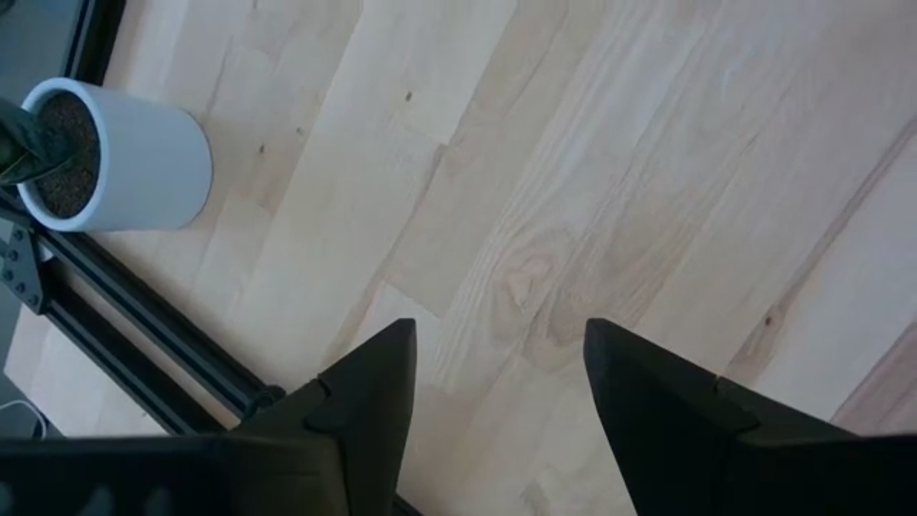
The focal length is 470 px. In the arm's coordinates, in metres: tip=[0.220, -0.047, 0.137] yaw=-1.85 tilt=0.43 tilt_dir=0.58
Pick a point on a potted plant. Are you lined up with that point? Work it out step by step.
Potted plant: at (106, 166)
Going straight down, the gripper lands at: (574, 277)
Offset right in the image ~ -0.267 m
Offset up in the image ~ 0.066 m
Image right, in the arm's axes = (cos(yaw), sin(yaw)) = (cos(-1.85), sin(-1.85)) = (-0.276, -0.961)
Image up, in the arm's axes = (-sin(yaw), cos(yaw)) = (0.961, -0.276)
Move = offset right * image right + offset up * image up = -0.267 * (-0.276, -0.961) + 0.066 * (0.961, -0.276) = (0.137, 0.238) m
New position = tip + move = (0.220, -0.047) + (0.137, 0.238) = (0.357, 0.191) m
Distance to move = sqrt(0.137**2 + 0.238**2) = 0.275 m
Lined up (within 0.02 m)? 0.275 >= 0.02, so no
